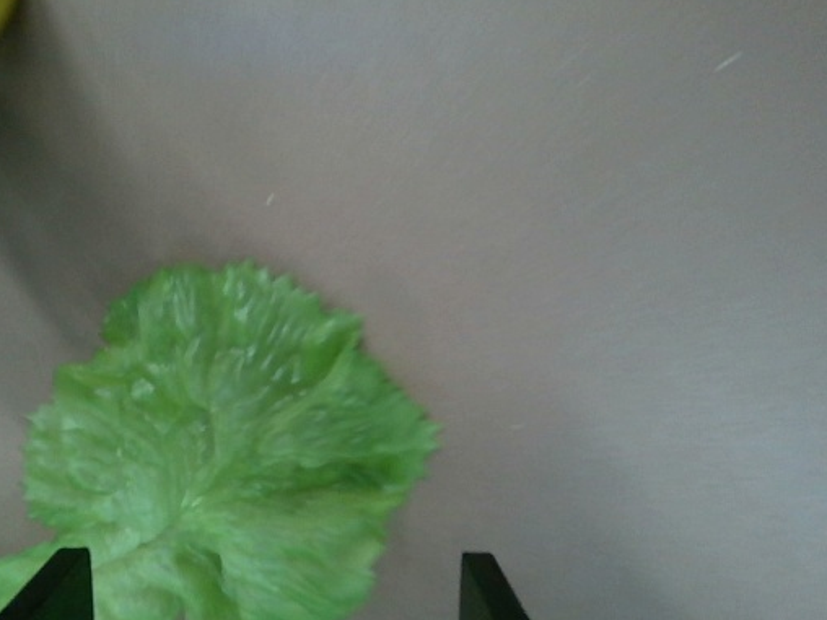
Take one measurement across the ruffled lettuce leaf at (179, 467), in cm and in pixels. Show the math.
Physical size ~ 11.1 cm
Edges: (44, 406), (377, 557)
Apparent size = sqrt((377 - 44)**2 + (557 - 406)**2) = 366 px
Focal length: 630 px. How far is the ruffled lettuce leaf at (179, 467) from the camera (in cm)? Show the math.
Depth = focal length * physical size / apparent size = 630 * 11.1 / 366 = 19.1 cm
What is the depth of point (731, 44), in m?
0.17
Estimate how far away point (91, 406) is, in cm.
19.3
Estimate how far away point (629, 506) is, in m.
0.20
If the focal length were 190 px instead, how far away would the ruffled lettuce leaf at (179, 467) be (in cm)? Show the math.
Depth = focal length * physical size / apparent size = 190 * 11.1 / 366 = 5.8 cm
